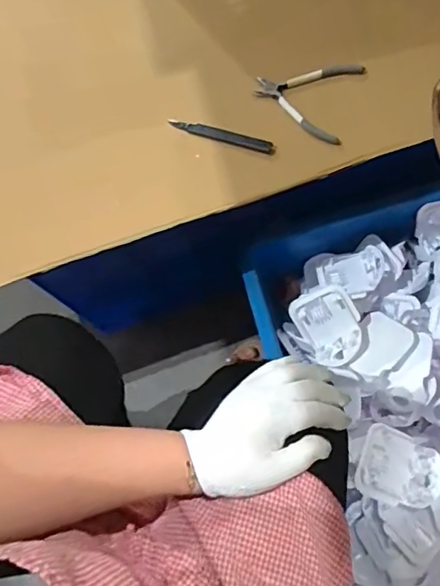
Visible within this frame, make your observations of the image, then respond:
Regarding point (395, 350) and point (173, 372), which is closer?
point (395, 350)

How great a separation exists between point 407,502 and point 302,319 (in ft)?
0.903

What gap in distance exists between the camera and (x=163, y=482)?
45.6 centimetres

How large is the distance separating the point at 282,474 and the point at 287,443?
2.5cm

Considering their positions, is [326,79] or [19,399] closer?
[19,399]

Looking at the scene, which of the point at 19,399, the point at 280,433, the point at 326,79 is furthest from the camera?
the point at 326,79

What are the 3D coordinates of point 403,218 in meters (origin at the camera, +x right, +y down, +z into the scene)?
(0.302, -0.124, 0.806)

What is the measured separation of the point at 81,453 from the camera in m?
0.448

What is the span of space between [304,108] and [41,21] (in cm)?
56.5

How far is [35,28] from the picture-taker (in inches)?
40.00

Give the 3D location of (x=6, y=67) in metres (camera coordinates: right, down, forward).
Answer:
(-0.381, -0.427, 1.052)

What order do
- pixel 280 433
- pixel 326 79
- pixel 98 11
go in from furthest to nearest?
pixel 98 11 > pixel 326 79 > pixel 280 433

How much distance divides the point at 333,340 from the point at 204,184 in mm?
281

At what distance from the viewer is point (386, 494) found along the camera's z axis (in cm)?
65.7

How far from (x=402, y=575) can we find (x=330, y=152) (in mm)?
537

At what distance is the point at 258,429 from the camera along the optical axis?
46.4 centimetres

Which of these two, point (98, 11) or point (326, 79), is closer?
point (326, 79)

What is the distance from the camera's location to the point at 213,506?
48.1 centimetres

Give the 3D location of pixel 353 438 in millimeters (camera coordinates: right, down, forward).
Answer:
(190, 200, 721)

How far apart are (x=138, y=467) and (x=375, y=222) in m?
0.538

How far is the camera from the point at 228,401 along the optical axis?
0.507 m

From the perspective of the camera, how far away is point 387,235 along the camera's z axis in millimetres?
845

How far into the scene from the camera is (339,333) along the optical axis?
73.1 cm
